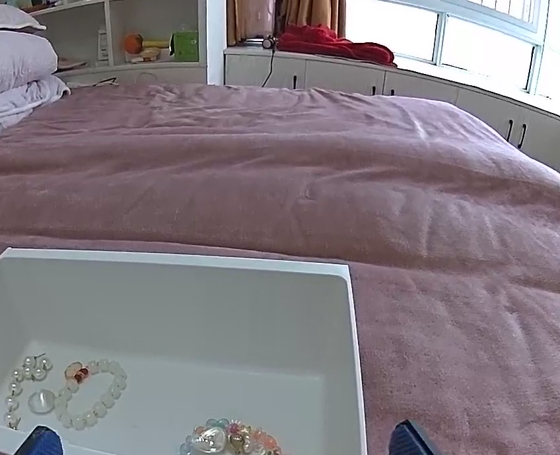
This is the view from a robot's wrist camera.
<question>closer to camera: the spot at pixel (x=413, y=414) or the spot at pixel (x=373, y=52)?</question>
<answer>the spot at pixel (x=413, y=414)</answer>
<question>From the camera's point of view, which is nearer: the spot at pixel (x=390, y=84) or the spot at pixel (x=93, y=117)?</question>
<answer>the spot at pixel (x=93, y=117)</answer>
<question>Compare the spot at pixel (x=393, y=41) with the spot at pixel (x=494, y=404): which one is closer to the camera?</question>
<answer>the spot at pixel (x=494, y=404)</answer>
